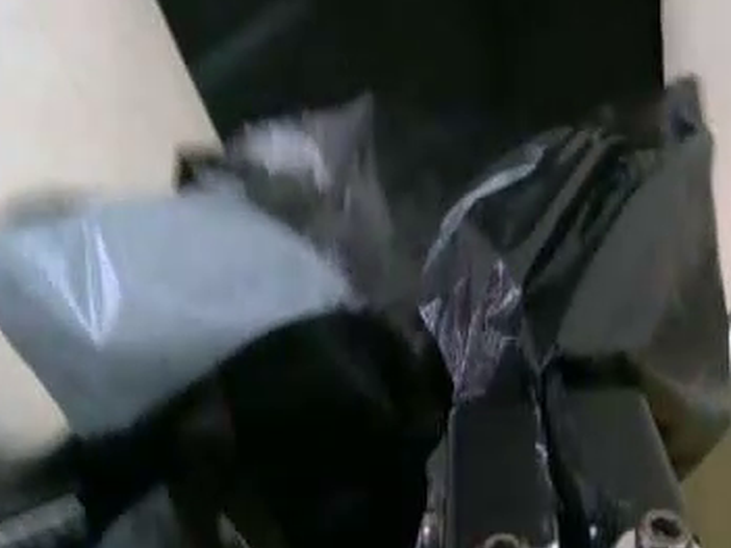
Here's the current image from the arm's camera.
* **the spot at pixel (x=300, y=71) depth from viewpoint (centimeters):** 44.9
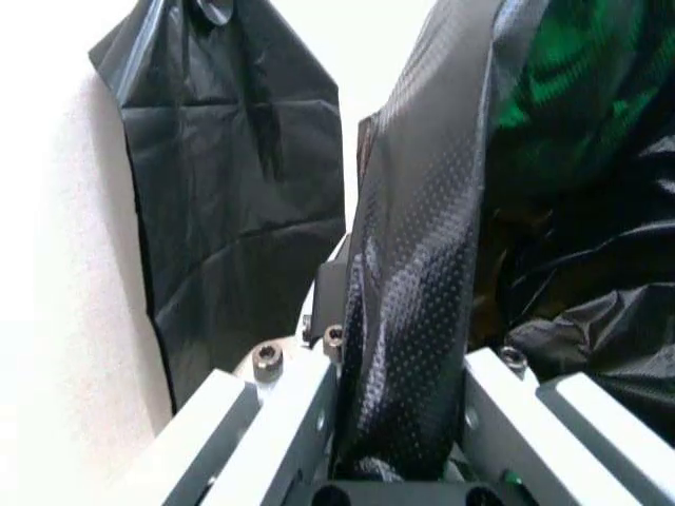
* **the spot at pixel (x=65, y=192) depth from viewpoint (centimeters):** 27.4
